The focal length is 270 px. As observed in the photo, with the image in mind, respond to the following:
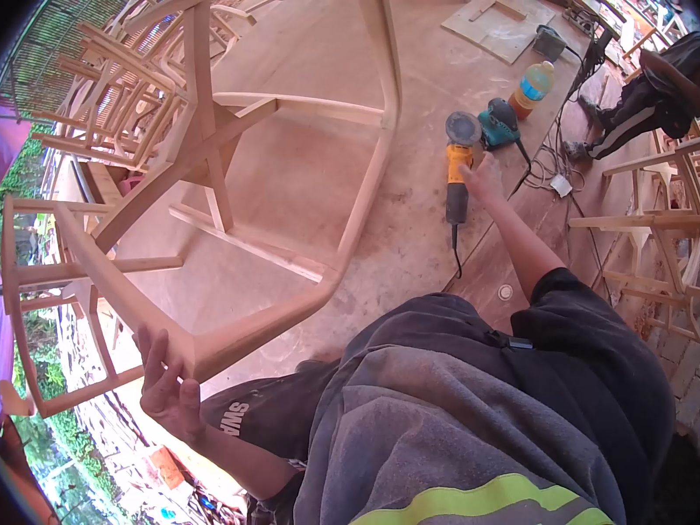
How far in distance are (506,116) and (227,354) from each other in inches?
29.24

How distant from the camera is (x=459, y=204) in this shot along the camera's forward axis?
0.633 metres

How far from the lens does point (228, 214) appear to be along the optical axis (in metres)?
0.718

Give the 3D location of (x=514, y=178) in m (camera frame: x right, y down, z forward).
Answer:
(0.467, -0.239, 0.634)

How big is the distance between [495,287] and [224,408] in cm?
138.9

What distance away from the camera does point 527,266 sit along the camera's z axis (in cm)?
38.5

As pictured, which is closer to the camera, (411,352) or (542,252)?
(411,352)

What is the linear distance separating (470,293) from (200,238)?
4.389ft

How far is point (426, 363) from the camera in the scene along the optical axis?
221 mm

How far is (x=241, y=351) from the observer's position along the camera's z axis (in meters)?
0.302

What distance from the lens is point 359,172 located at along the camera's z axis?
0.742 m

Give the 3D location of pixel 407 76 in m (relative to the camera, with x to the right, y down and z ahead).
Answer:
(0.174, -0.584, 0.684)

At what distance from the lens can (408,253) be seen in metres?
0.699

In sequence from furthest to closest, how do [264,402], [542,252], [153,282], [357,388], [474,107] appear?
[153,282]
[474,107]
[264,402]
[542,252]
[357,388]

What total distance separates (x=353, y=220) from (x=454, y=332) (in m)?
0.423

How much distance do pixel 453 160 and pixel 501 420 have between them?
2.030ft

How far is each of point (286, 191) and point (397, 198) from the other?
32.5cm

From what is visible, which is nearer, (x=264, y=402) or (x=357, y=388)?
(x=357, y=388)

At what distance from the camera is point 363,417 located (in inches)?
7.70

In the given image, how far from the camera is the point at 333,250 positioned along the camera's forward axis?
0.735 metres

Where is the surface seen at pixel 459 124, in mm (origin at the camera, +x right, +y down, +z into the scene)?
(266, -338, 559)

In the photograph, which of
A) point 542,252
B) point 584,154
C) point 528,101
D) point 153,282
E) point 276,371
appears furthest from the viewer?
point 584,154
